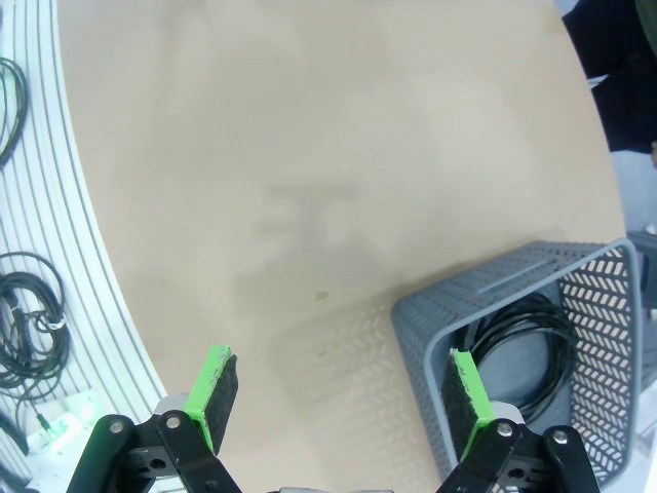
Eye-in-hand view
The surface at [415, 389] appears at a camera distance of 35.2 centimeters.
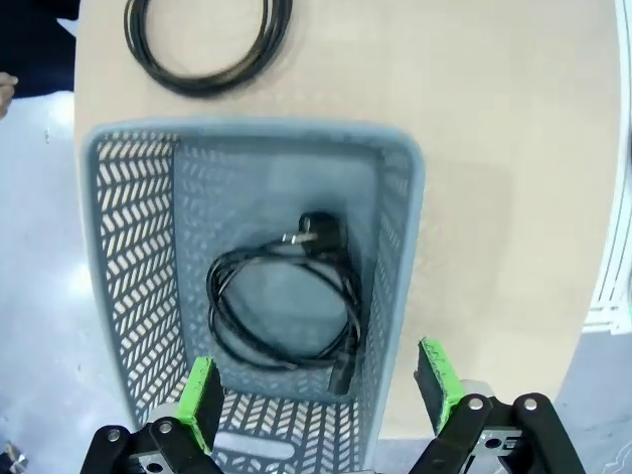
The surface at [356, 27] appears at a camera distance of 28.4 centimeters.
